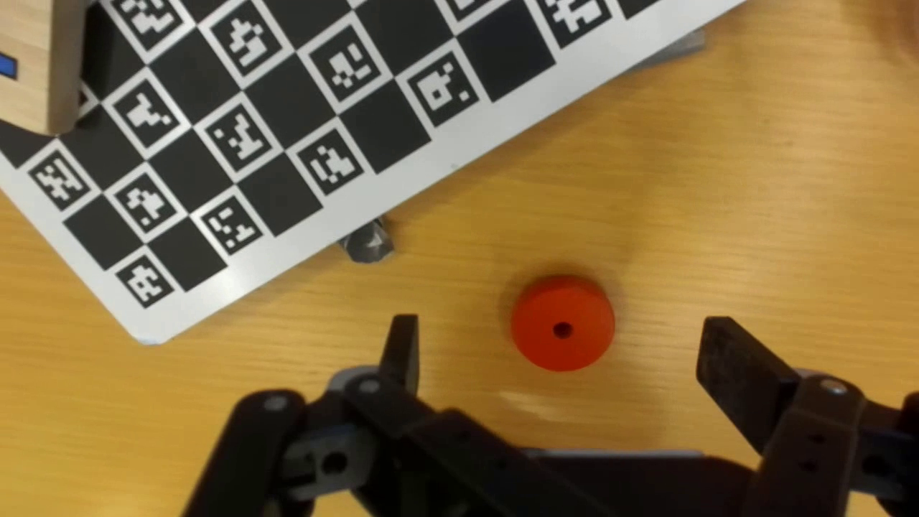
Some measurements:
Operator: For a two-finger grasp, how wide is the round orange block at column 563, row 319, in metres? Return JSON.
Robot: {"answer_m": 0.037}
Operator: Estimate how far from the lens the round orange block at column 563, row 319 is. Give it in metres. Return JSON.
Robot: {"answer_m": 0.187}
